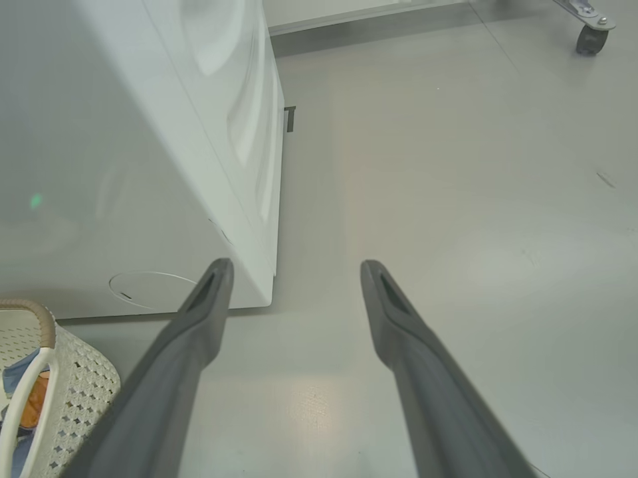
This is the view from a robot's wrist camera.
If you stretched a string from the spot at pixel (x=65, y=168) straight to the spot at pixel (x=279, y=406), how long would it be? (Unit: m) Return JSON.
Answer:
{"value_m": 0.279}
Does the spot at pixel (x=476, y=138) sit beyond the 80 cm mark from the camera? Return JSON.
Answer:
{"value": false}
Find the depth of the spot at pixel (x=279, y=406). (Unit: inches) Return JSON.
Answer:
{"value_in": 12.8}
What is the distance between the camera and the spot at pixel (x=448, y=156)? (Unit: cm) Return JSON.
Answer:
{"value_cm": 49.6}
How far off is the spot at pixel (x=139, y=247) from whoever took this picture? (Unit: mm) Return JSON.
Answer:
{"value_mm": 246}
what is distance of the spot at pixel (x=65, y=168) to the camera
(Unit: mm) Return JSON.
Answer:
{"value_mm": 175}
